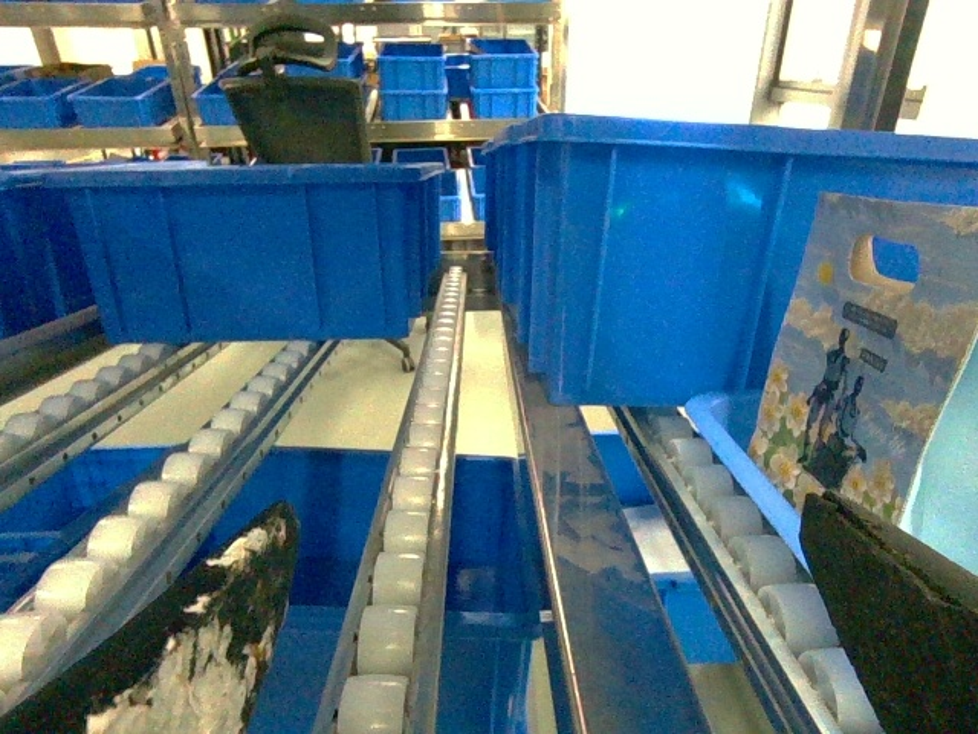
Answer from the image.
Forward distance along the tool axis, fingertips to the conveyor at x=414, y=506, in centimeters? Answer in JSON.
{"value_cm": 18.5}
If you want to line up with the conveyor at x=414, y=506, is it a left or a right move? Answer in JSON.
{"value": "left"}
